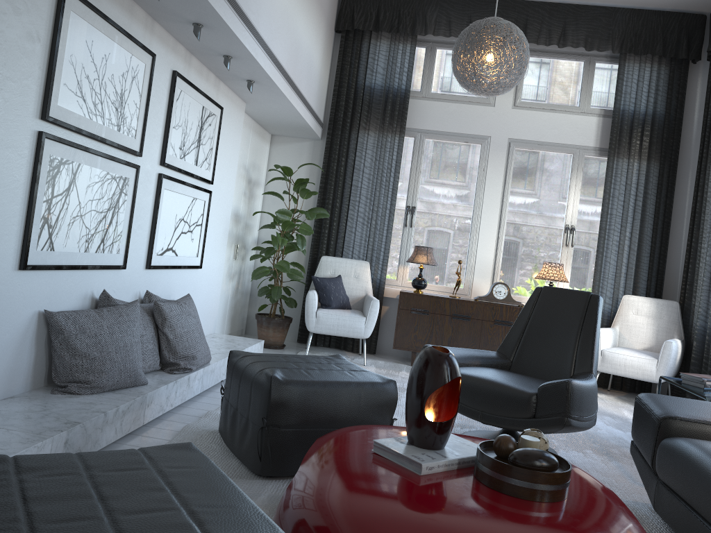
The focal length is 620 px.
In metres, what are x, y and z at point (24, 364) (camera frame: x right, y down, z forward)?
(-1.28, 0.47, 2.38)

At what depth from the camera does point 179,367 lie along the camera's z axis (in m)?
3.08

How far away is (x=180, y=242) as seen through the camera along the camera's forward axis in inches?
145

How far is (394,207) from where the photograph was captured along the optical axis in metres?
5.51

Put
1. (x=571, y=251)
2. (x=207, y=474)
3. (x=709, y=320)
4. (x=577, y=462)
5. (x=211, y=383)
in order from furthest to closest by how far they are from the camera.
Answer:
(x=571, y=251), (x=709, y=320), (x=211, y=383), (x=577, y=462), (x=207, y=474)

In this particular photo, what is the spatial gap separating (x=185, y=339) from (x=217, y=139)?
1520mm

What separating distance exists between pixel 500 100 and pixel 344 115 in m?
1.43

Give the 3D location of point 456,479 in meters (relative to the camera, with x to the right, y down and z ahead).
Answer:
(0.26, 0.61, 1.58)

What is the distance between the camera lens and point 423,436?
1.70 meters

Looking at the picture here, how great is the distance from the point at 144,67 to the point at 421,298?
2935 millimetres

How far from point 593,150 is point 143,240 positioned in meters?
4.01

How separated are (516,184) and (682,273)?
5.27 feet

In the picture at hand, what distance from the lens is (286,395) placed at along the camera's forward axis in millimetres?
2241

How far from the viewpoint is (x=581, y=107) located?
5486 mm

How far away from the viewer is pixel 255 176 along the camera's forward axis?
215 inches

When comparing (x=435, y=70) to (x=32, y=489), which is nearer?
(x=32, y=489)

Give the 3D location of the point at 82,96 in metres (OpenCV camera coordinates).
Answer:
(-1.11, -0.59, 2.52)

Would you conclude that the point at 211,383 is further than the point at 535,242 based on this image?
No

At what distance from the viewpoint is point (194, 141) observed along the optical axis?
3719mm

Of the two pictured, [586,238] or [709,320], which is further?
[586,238]

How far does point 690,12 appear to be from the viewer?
17.4 ft

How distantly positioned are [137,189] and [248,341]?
1.65m

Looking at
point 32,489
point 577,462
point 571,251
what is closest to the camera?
point 32,489
